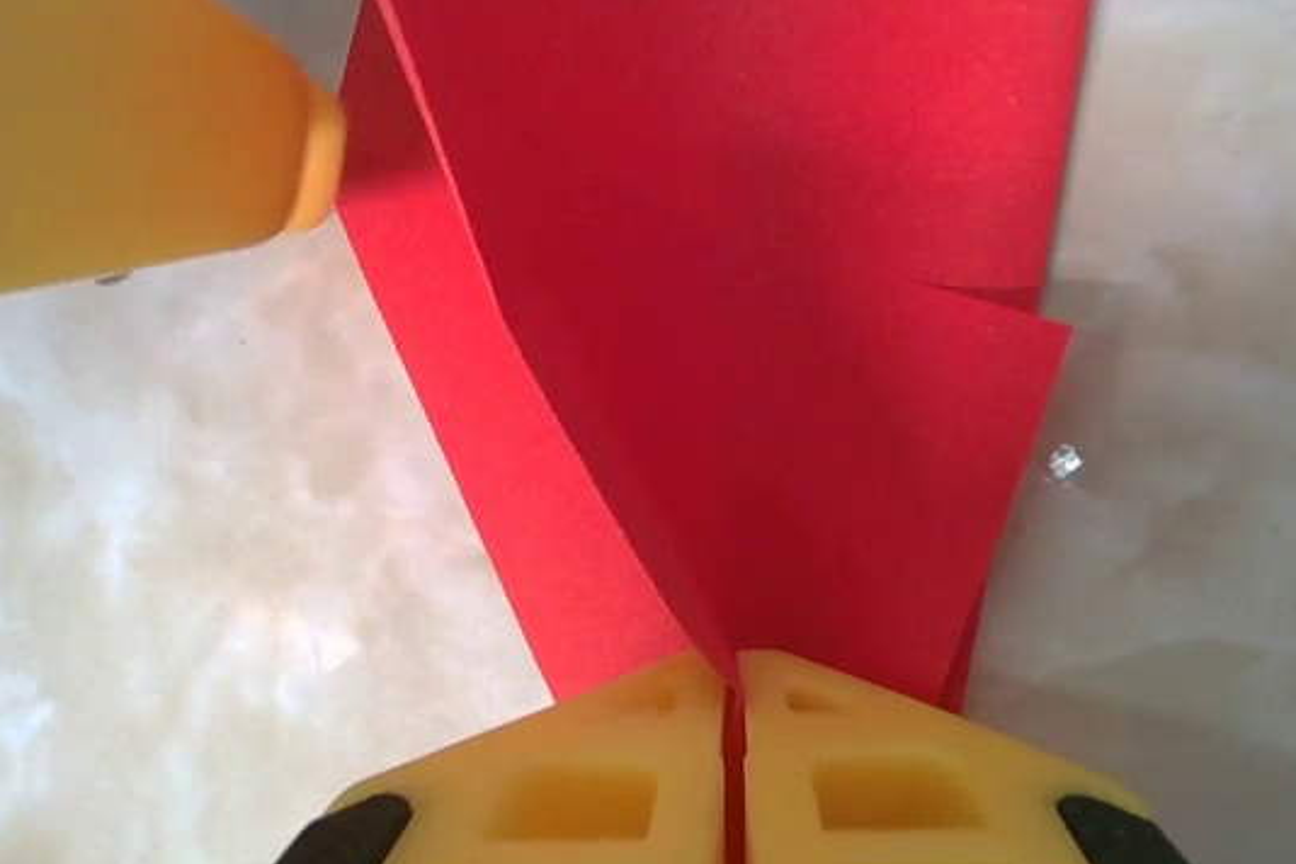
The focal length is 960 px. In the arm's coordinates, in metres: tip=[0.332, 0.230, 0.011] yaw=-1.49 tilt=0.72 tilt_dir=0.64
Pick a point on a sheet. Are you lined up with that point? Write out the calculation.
Sheet: at (758, 226)
Where the gripper would land if lowered straight down: (749, 693)
Error right in the picture ≈ 0.003 m
Error up in the picture ≈ 0.047 m
Picture right, in the arm's axes = (cos(yaw), sin(yaw)) = (cos(-1.49), sin(-1.49)) = (0.081, -0.997)
Picture up, in the arm's axes = (-sin(yaw), cos(yaw)) = (0.997, 0.081)
Move = error right · picture right + error up · picture up = 0.003 · (0.081, -0.997) + 0.047 · (0.997, 0.081) = (0.047, 0.001) m
New position = tip + move = (0.332, 0.230) + (0.047, 0.001) = (0.379, 0.231) m
Distance to move = √(0.047² + 0.001²) = 0.047 m
Lined up (within 0.02 m)? 0.047 ≥ 0.02, so no
